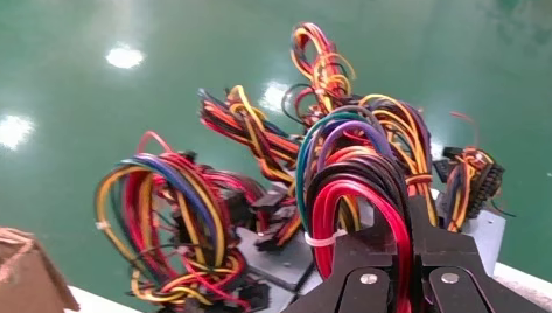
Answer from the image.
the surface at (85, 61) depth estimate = 7.8ft
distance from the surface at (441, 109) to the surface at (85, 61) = 5.1ft
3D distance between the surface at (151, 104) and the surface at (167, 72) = 0.8ft
